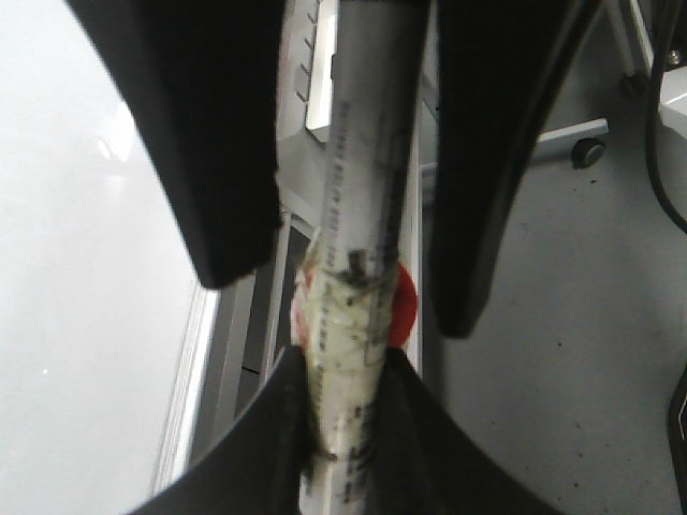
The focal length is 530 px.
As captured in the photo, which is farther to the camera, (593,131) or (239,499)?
(593,131)

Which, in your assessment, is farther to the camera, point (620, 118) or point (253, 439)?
point (620, 118)

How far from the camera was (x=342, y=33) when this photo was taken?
79mm

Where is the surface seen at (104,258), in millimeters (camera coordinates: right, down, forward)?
(-150, 14, 334)

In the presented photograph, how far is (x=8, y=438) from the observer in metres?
0.278

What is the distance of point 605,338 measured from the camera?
3.135ft

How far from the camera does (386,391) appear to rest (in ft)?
0.307

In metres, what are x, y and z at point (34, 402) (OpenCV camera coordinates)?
(-0.168, 0.090, 0.290)

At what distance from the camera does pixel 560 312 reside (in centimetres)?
101.4

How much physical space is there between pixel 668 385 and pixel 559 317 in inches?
8.02

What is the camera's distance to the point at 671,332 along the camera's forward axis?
0.910m

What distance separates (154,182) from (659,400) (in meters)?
0.874

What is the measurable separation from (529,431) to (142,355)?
0.818 metres

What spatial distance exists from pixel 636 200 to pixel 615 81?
312mm

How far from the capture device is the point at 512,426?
964 mm

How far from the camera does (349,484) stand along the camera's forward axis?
0.103 meters

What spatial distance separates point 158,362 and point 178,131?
27.9 centimetres

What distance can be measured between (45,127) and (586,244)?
97.5 centimetres

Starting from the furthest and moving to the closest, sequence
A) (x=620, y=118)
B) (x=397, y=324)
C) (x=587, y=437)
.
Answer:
(x=620, y=118) > (x=587, y=437) > (x=397, y=324)

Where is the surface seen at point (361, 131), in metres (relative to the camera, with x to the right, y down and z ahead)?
(0.003, -0.017, 0.084)

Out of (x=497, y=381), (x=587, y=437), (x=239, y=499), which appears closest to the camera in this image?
(x=239, y=499)

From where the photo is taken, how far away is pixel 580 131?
1.156 metres

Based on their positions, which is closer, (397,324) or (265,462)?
(265,462)
